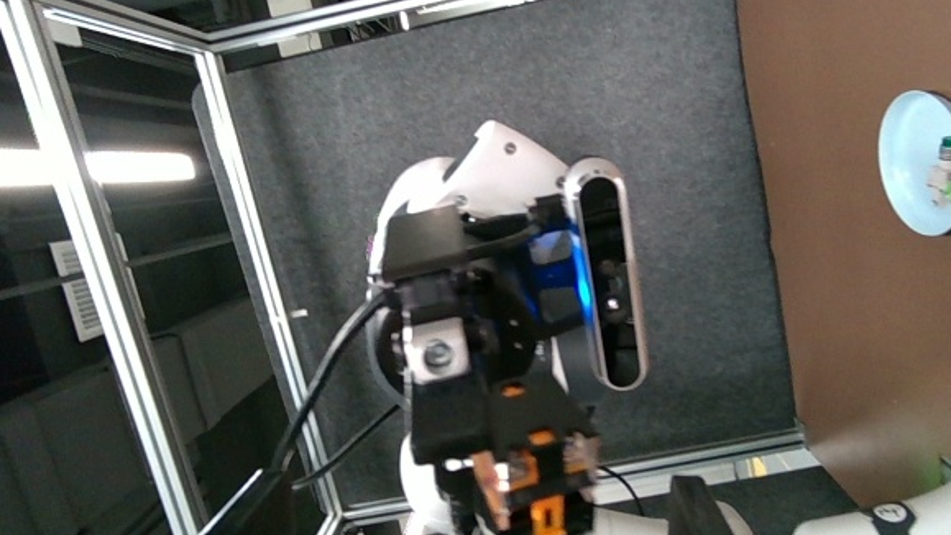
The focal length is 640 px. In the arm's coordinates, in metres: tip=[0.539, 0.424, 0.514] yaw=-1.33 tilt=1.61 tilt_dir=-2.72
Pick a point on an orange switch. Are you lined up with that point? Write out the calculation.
Orange switch: pixel (549, 521)
Going straight down, the gripper lands at: (504, 485)
Offset right in the picture ~ 0.020 m
Offset up in the picture ~ -0.009 m
Picture right, in the arm's axes = (cos(yaw), sin(yaw)) = (cos(-1.33), sin(-1.33)) = (0.238, -0.971)
Picture up, in the arm's axes = (-sin(yaw), cos(yaw)) = (0.971, 0.238)
Move = offset right * picture right + offset up * picture up = 0.020 * (0.238, -0.971) + (-0.009) * (0.971, 0.238) = (-0.004, -0.022) m
New position = tip + move = (0.539, 0.424) + (-0.004, -0.022) = (0.535, 0.402) m
Distance to move = sqrt((-0.004)**2 + (-0.022)**2) = 0.022 m
Lined up (within 0.02 m)? 0.022 >= 0.02, so no
